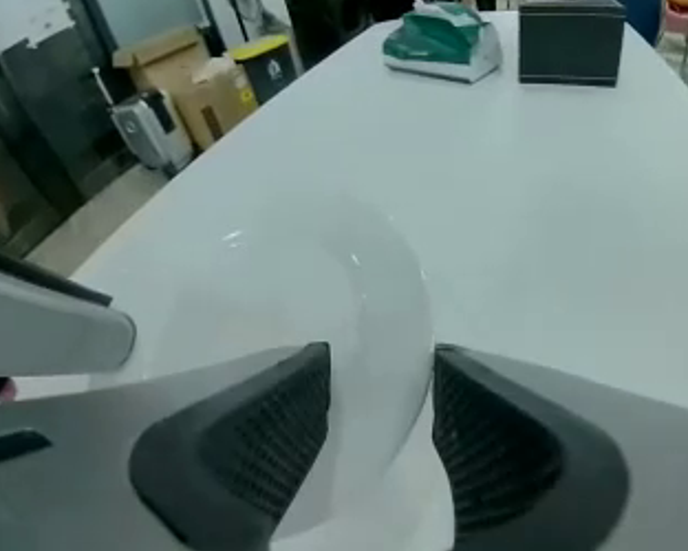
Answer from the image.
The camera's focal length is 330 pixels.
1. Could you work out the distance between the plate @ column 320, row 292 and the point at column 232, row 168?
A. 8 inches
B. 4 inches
A
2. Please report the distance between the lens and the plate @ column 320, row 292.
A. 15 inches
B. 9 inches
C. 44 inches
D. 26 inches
B
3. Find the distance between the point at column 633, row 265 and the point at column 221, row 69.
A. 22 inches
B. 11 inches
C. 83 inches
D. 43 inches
C
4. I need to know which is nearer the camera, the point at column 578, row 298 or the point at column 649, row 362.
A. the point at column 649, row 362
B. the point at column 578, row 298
A
